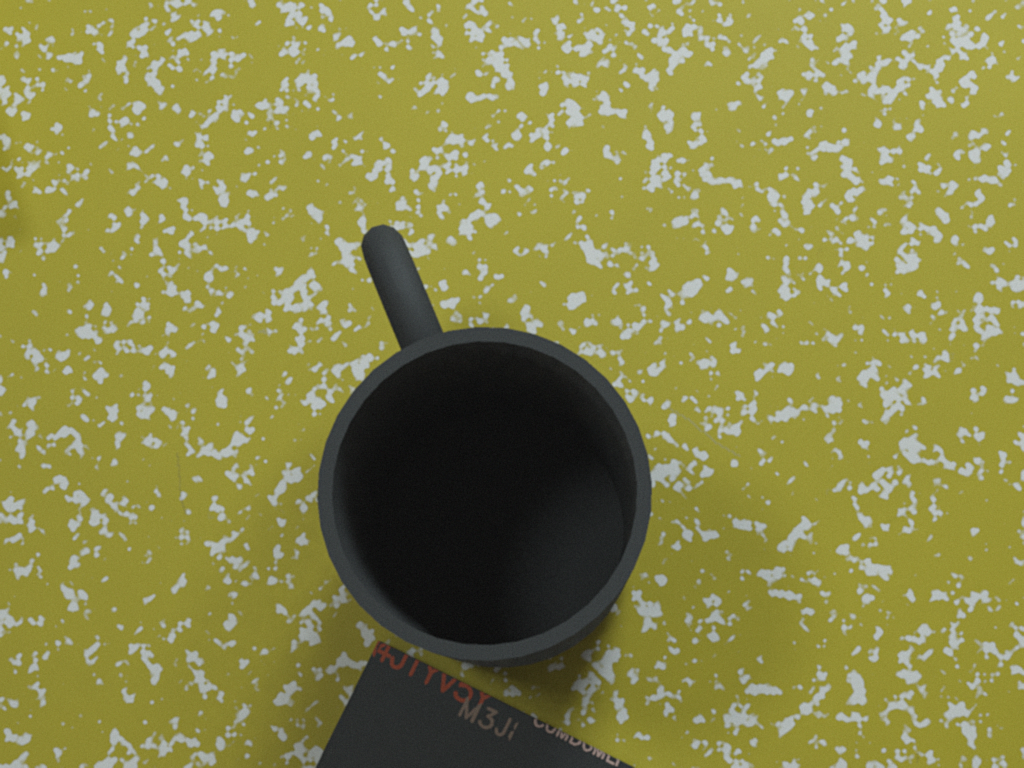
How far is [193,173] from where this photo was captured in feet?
1.518

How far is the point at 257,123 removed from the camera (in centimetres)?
46.5

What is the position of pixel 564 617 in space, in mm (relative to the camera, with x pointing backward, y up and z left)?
(-435, -58, -13)

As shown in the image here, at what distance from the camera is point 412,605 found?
437 mm

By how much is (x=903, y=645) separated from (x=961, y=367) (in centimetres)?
7.2

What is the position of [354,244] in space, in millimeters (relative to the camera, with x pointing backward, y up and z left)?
(-458, 36, 41)

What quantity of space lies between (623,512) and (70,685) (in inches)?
5.74

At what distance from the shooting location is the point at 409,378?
372 mm

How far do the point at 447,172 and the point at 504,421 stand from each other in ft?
0.226

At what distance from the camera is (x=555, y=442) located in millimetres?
443

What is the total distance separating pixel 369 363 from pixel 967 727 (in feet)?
0.575

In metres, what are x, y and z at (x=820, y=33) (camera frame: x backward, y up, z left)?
(-0.464, 0.093, -0.082)

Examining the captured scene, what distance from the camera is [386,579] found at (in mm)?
434

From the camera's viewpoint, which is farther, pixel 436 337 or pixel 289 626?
pixel 289 626

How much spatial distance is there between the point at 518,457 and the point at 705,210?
0.268 feet

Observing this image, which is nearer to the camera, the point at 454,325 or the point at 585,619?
the point at 585,619

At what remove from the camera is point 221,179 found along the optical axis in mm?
462

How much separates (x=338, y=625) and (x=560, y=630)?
10.9 centimetres

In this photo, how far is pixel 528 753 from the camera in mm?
424

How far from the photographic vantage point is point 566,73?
18.28 inches
